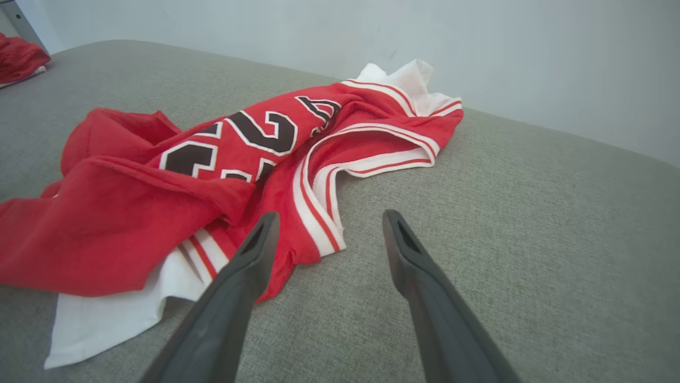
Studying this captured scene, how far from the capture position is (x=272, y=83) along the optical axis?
12.81 inches

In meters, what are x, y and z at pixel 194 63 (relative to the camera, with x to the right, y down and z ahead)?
(-0.210, -0.212, 0.366)

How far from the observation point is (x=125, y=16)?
63.8 centimetres

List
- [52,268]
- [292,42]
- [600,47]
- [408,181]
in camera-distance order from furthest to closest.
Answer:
[292,42] → [600,47] → [408,181] → [52,268]

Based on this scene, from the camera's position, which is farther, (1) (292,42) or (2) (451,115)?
(1) (292,42)

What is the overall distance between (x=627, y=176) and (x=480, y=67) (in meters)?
0.270

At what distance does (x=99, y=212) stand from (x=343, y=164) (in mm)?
150

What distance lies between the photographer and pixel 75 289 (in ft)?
0.421

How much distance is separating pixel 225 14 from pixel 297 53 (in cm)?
18.1

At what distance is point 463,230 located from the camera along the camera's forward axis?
0.181 m

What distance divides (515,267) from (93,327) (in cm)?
25.1

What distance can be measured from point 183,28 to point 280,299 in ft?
2.434

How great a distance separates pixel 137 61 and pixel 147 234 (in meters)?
0.368

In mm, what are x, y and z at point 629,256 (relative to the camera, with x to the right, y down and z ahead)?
(205, 32, 175)

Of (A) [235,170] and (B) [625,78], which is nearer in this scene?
(A) [235,170]

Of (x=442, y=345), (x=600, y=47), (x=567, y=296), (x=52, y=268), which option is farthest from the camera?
(x=600, y=47)

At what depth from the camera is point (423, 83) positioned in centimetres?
26.4

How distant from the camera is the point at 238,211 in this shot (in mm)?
157

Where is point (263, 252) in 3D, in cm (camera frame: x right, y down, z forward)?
(-2.6, 1.4, 8.7)

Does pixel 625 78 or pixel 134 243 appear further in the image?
pixel 625 78

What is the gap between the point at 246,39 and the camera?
0.553 m

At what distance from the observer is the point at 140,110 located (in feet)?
0.855

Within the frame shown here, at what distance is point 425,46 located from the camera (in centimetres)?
43.0
